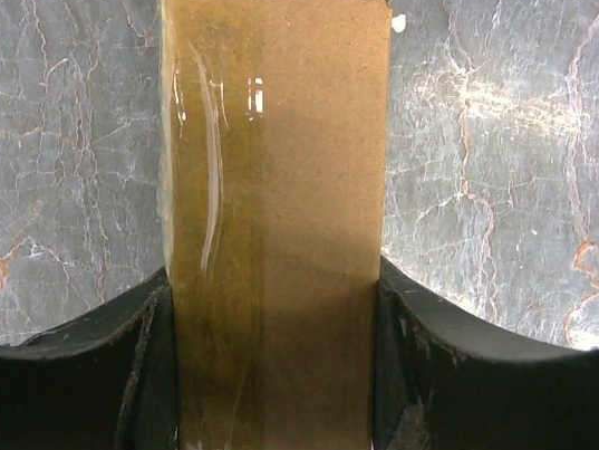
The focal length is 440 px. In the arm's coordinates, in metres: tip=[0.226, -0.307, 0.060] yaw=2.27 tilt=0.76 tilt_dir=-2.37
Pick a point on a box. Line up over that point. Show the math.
Box: at (276, 67)
Going straight down, the gripper lands at: (277, 257)
Offset right in the picture ≈ 0.004 m
Offset up in the picture ≈ 0.054 m
Picture right, in the arm's axes = (cos(yaw), sin(yaw)) = (cos(2.27), sin(2.27)) = (-0.644, 0.765)
Picture up, in the arm's axes = (-sin(yaw), cos(yaw)) = (-0.765, -0.644)
Move = offset right * picture right + offset up * picture up = 0.004 * (-0.644, 0.765) + 0.054 * (-0.765, -0.644) = (-0.044, -0.032) m
Target = tip + move = (0.226, -0.307) + (-0.044, -0.032) = (0.182, -0.339) m
Length of the move = sqrt((-0.044)^2 + (-0.032)^2) = 0.054 m
Already lined up (within 0.02 m)? 0.054 >= 0.02, so no
